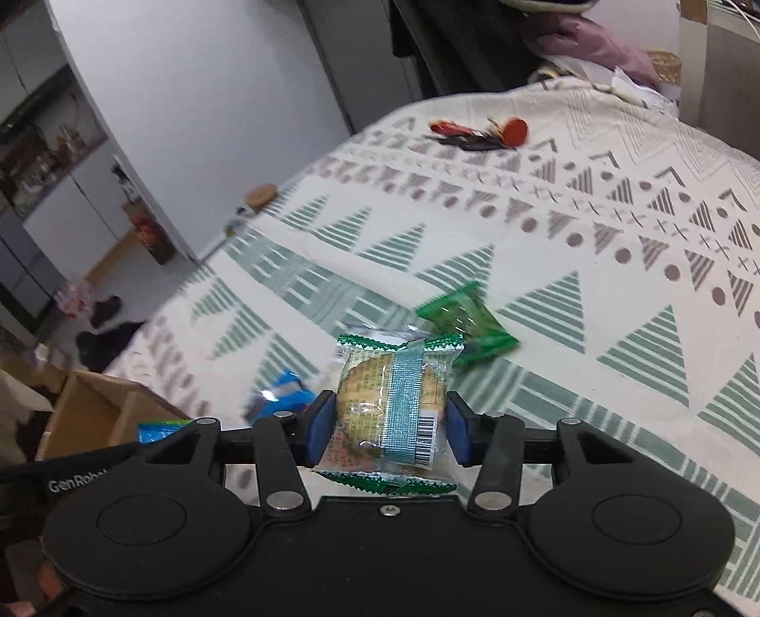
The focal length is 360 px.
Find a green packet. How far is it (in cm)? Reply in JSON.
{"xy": [460, 311], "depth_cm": 23.7}
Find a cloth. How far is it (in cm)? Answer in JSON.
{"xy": [608, 240], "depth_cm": 26.3}
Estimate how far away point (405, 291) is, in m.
0.300
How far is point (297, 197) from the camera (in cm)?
48.2
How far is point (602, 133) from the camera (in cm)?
36.4
